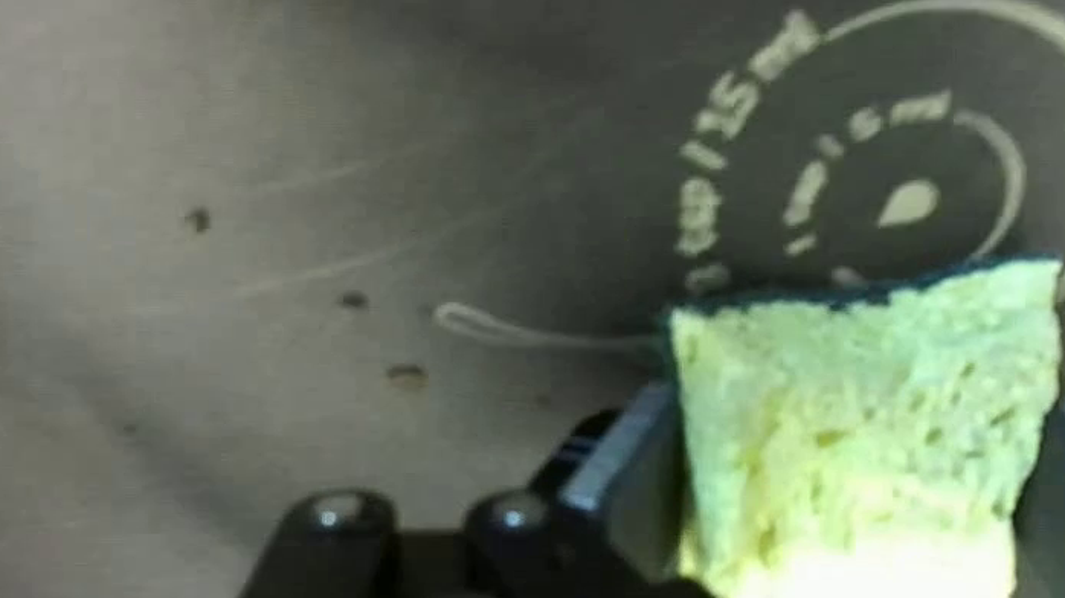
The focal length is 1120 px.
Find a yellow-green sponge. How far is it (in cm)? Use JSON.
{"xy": [876, 426], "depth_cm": 14.7}
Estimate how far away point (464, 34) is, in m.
0.128
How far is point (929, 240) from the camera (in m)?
0.152
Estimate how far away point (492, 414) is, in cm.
16.5
